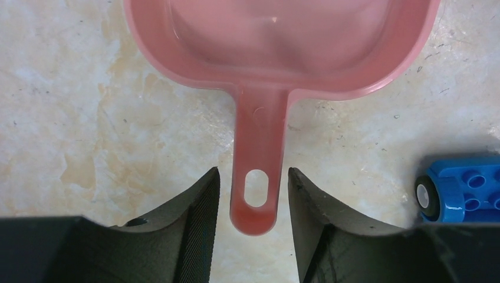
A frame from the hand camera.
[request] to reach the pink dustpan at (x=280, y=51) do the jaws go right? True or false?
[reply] true
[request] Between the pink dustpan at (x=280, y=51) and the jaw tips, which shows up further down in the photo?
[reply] the jaw tips
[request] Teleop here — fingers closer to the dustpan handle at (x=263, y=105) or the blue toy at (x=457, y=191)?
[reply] the dustpan handle
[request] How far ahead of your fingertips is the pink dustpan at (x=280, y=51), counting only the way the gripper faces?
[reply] 5.2 cm
